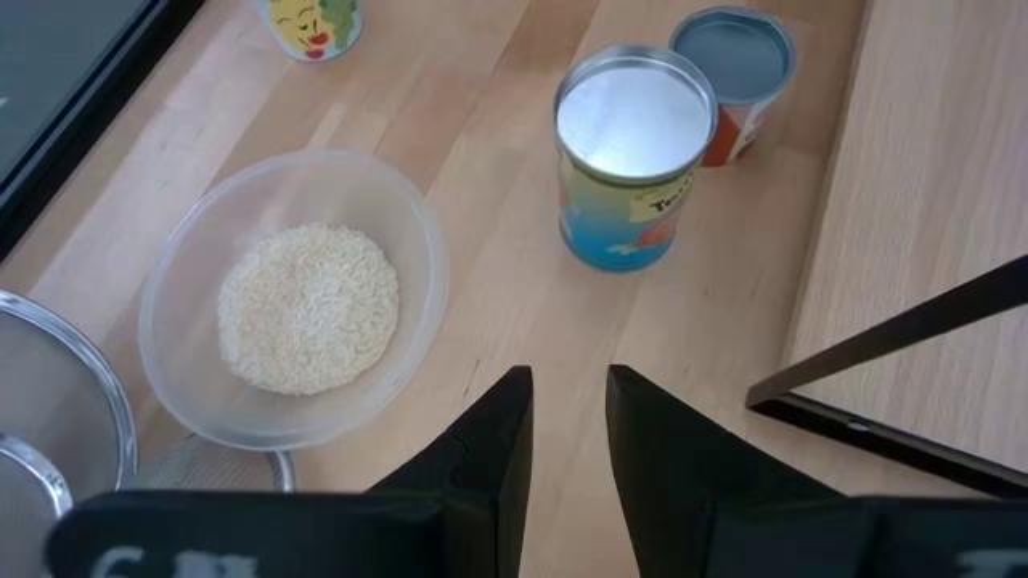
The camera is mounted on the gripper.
Prompt: Would a 10cm slot accommodate the silver-topped can at pixel (636, 103) widthwise?
Response: Yes

Prompt: Camera distance of the silver-topped can at pixel (636, 103), in centimetres?
Response: I'd say 21.9cm.

Prompt: wondering how long the silver-topped can at pixel (636, 103) is
Answer in centimetres.
Response: 11.0cm or so.

Prompt: How far from the camera would you say the bowl at pixel (330, 187) is, in centimetres?
Response: The depth is 29.4cm.

